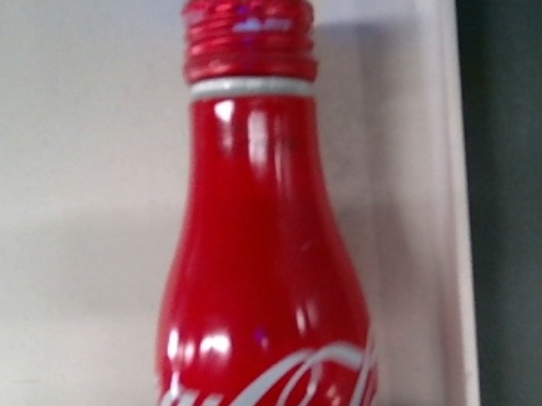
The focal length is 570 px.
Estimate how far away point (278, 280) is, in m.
0.117
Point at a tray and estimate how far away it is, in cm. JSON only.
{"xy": [3, 89], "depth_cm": 18.4}
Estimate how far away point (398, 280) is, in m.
0.164
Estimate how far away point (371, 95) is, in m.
0.156
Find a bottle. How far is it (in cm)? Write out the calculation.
Pixel: (263, 341)
Endpoints: (162, 308), (366, 308)
Size in pixels = 366 − 162 = 204 px
Actual size ≈ 4.5 cm
Distance from the camera = focal length × actual size ÷ size in pixels = 570 × 4.5 ÷ 204 = 12.6 cm
